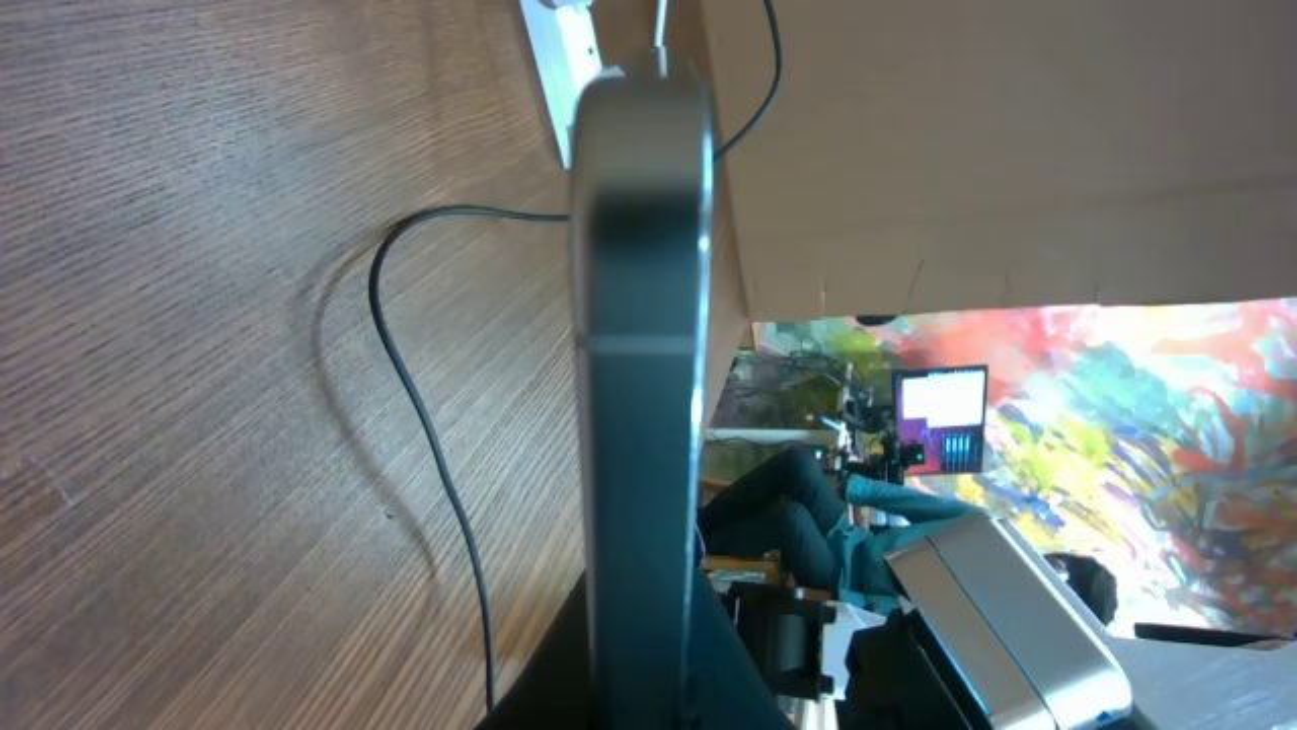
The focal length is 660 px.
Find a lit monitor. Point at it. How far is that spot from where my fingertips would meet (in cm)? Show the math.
Where the fingertips would meet: at (643, 599), depth ≈ 9.5 cm
Lit monitor: at (939, 414), depth ≈ 234.5 cm
Ahead = object depth − fingertip depth = 234.5 − 9.5 = 225.0 cm
Right of the fingertips ≈ 103.7 cm
Down from the fingertips ≈ 13.6 cm
Distance = √(ahead² + right² + down²) = √(225.0² + 103.7² + 13.6²) = 248.1 cm
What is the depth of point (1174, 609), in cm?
262.4
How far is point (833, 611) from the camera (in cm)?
47.6
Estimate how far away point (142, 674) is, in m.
0.20
